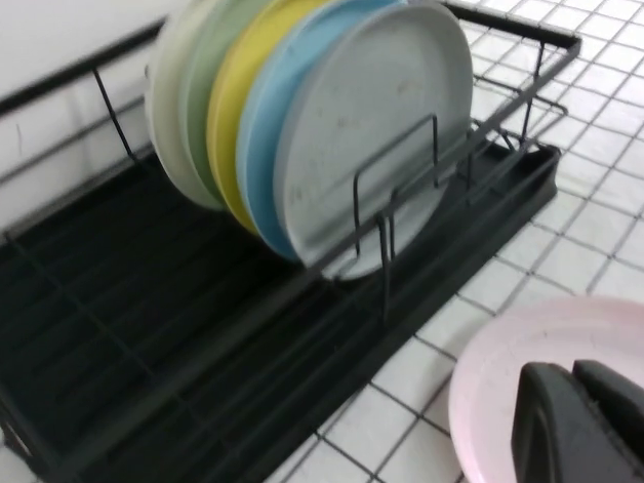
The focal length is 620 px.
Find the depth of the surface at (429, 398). 386 mm
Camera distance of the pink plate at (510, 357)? 396 mm
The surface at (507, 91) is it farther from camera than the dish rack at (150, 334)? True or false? true
